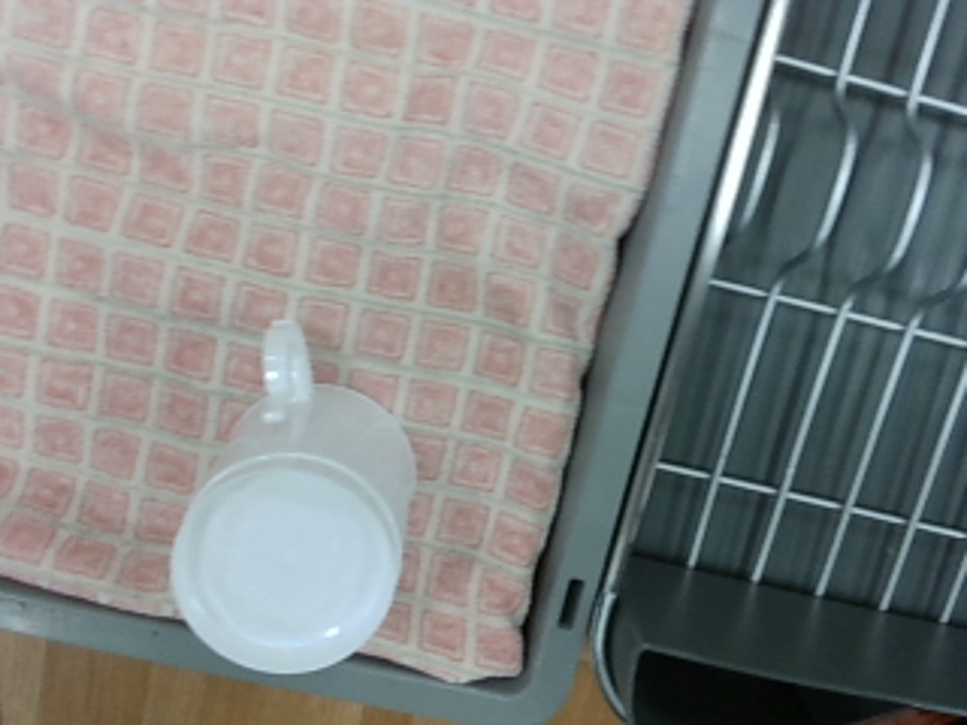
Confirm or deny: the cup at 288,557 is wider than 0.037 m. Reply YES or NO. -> YES
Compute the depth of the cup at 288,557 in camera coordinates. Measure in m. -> 0.276 m, roughly.
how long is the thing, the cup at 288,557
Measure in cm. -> It measures roughly 10.1 cm.
